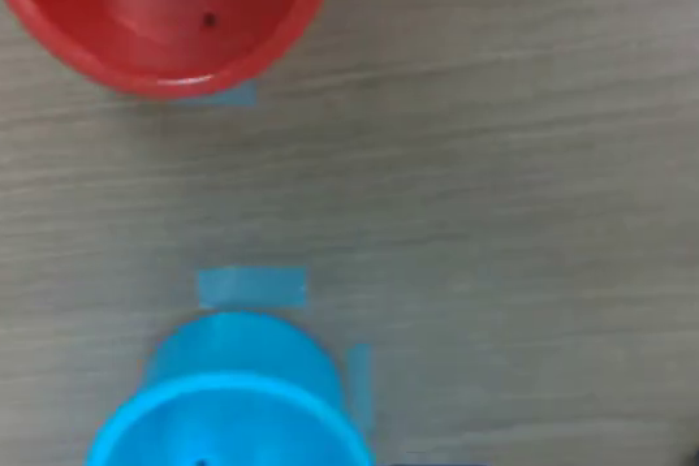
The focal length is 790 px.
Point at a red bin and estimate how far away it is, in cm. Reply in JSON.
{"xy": [162, 25], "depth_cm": 28.2}
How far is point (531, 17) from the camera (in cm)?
28.5
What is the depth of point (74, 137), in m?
0.302
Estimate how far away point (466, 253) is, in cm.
31.5
